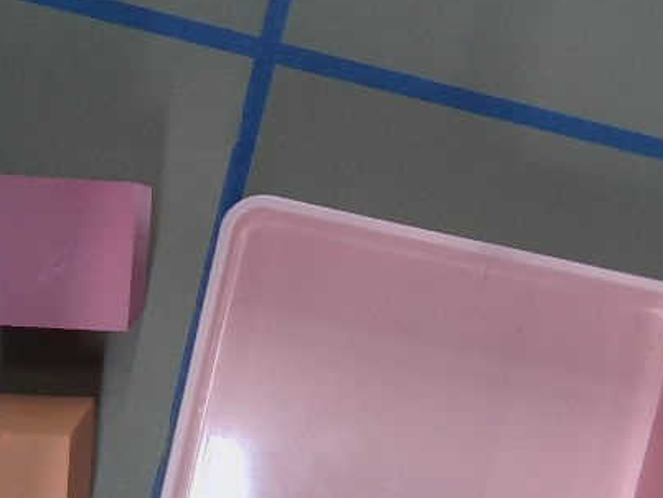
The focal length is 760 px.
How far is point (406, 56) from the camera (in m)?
0.359
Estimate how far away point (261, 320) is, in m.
0.362
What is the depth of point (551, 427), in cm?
37.7
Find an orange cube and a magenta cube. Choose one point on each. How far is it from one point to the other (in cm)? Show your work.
Orange cube: pixel (5, 460), depth ≈ 30.4 cm
Magenta cube: pixel (65, 243), depth ≈ 29.8 cm
Difference in the image plane ≈ 9.1 cm
Depth difference = 30.4 - 29.8 = 0.6 cm
Distance = sqrt(difference in the image plane^2 + depth difference^2) = sqrt(9.1^2 + 0.6^2) = 9.1 cm
